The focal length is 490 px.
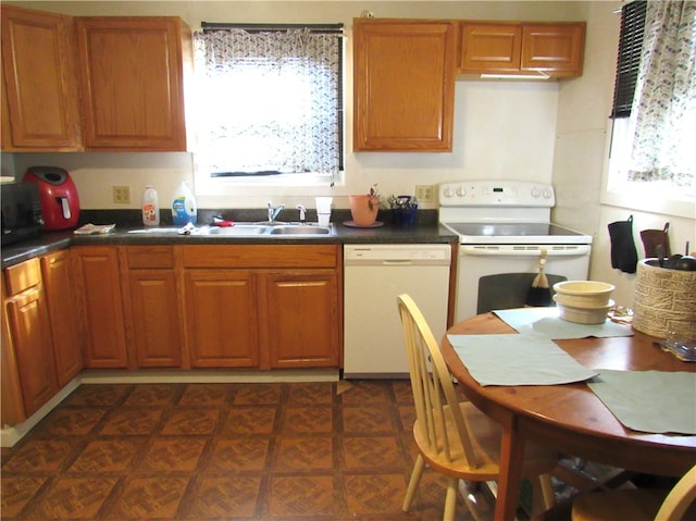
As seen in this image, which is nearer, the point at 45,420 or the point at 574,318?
the point at 574,318

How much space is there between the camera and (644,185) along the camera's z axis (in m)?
2.32

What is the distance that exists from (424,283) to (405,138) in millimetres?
830

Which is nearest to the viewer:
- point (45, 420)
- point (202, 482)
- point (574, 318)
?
point (574, 318)

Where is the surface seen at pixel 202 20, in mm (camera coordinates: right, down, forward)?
(-857, -1419, 2908)

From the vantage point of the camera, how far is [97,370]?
9.27 feet

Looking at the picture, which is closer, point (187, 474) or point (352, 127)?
point (187, 474)

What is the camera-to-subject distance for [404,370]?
9.14 feet

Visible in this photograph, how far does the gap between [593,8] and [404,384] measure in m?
2.33

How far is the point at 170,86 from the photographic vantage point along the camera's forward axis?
2.69m

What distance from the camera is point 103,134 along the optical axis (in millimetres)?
2740

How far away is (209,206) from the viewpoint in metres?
3.13

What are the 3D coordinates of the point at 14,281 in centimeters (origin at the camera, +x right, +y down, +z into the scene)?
(-145, 9, 214)

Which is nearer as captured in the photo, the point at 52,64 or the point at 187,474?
the point at 187,474

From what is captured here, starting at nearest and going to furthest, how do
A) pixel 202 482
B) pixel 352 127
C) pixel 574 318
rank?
pixel 574 318 < pixel 202 482 < pixel 352 127

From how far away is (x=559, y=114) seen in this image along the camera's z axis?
307 centimetres

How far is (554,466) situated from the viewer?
55.2 inches

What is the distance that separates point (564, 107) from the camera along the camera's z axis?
300 cm

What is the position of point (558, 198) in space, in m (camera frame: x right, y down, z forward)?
(1.31, -0.39, 3.08)

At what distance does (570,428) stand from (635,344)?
1.81 feet

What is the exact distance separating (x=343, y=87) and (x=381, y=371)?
67.3 inches

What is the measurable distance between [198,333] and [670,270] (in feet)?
7.30

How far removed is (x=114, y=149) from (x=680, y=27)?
2.77 m
